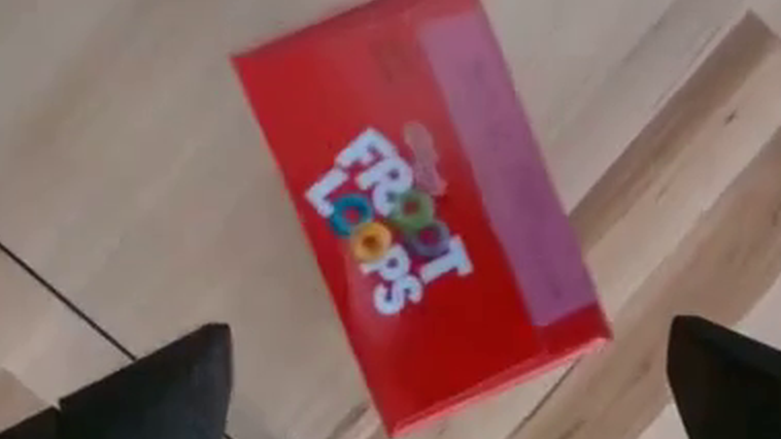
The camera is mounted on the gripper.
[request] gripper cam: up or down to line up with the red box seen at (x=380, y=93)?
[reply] up
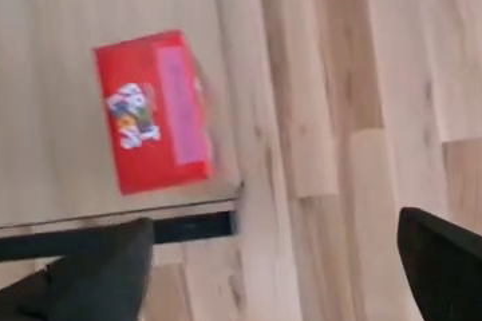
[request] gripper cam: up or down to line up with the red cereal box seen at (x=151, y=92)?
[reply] up
